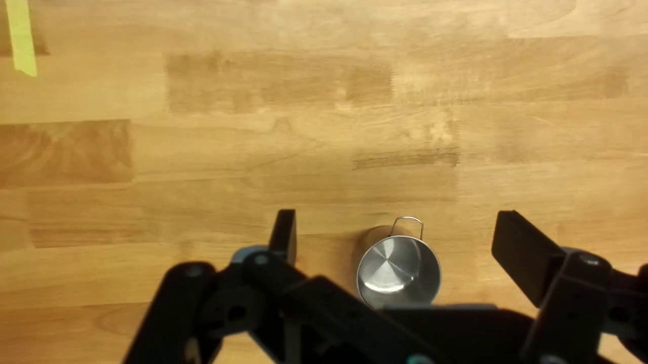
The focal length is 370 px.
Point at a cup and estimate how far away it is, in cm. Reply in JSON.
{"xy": [395, 270], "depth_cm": 47.2}
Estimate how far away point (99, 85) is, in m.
0.442
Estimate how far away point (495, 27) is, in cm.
44.7
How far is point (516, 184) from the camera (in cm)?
46.8
